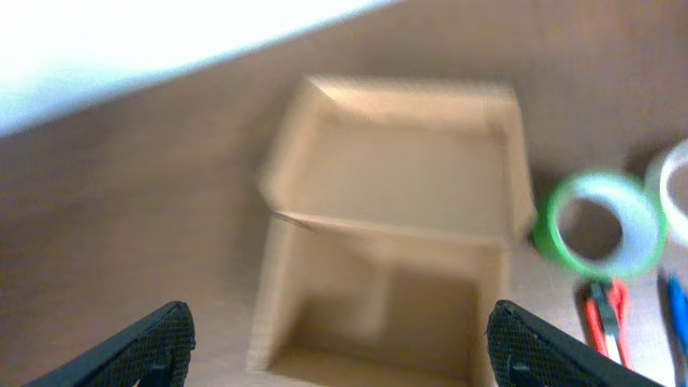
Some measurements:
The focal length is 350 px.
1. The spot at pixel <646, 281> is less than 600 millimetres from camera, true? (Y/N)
Y
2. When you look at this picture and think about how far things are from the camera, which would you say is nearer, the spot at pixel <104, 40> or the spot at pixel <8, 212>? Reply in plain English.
The spot at pixel <104, 40> is closest.
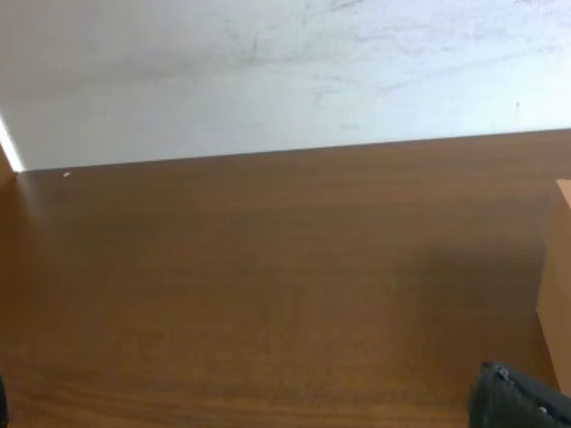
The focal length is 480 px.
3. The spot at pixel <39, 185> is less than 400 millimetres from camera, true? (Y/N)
N
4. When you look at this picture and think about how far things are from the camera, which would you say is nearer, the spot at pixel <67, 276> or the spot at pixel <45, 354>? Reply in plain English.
The spot at pixel <45, 354> is closest.
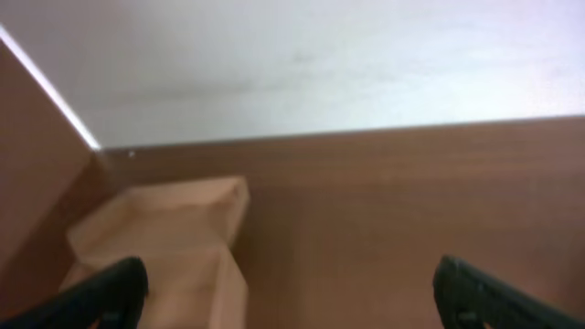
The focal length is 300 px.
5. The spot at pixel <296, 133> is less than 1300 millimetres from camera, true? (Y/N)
Y
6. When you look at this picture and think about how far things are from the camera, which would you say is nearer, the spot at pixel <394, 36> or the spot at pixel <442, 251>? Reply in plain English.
The spot at pixel <442, 251> is closest.
